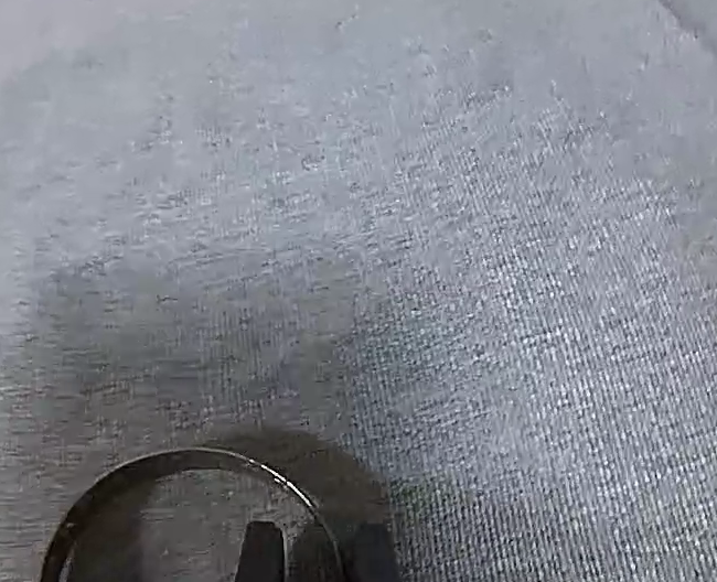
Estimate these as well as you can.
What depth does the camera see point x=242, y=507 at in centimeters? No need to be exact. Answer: 13 cm
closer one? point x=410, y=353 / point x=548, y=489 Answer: point x=548, y=489
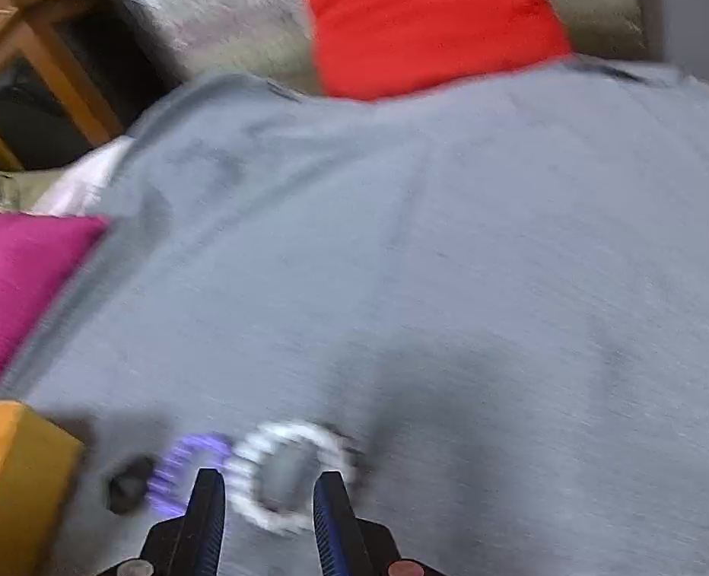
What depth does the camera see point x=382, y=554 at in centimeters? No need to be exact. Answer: 8 cm
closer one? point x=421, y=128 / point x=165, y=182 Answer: point x=421, y=128
